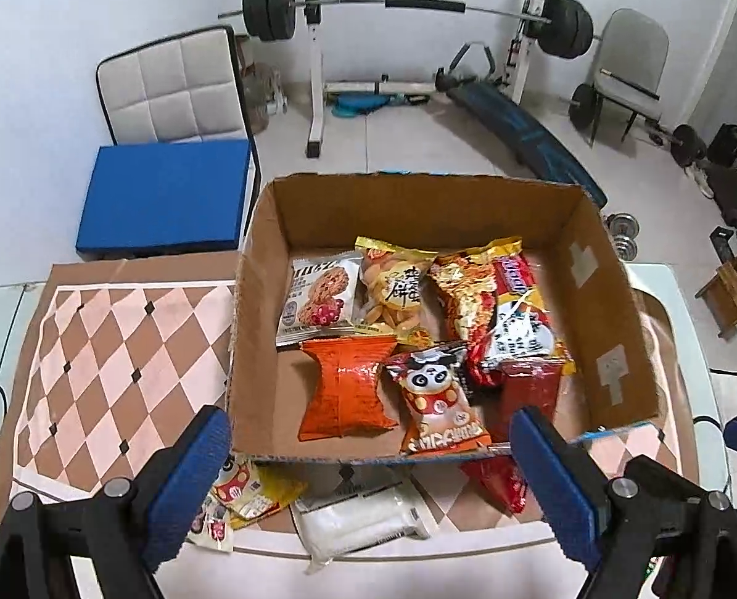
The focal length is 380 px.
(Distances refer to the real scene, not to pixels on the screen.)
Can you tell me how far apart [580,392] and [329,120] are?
6.393 feet

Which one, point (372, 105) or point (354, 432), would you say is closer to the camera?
point (354, 432)

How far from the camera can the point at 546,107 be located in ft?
6.098

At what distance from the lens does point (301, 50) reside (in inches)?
68.37

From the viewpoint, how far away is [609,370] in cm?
29.8

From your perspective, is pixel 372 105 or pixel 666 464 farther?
pixel 372 105

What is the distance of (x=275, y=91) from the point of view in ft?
6.179

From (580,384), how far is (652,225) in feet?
5.392

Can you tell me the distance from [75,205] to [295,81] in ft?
5.386

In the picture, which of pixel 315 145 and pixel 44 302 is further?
pixel 315 145

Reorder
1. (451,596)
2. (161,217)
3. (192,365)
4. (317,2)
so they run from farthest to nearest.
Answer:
1. (317,2)
2. (161,217)
3. (192,365)
4. (451,596)

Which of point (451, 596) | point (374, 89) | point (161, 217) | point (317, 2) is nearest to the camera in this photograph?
point (451, 596)

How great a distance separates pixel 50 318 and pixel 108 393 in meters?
0.169

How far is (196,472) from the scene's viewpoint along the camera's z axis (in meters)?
0.082

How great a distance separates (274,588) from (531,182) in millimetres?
443

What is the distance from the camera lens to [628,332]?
27.6cm

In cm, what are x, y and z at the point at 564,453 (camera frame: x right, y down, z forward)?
(4.8, 3.8, 7.9)

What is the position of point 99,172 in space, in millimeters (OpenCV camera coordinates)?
(-669, -317, 734)

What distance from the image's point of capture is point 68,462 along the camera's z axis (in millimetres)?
291

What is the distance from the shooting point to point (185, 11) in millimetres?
1061

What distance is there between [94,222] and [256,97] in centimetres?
141.8

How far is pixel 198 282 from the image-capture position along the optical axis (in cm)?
40.7

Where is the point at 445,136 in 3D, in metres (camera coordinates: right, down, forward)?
(0.398, -0.845, 1.818)
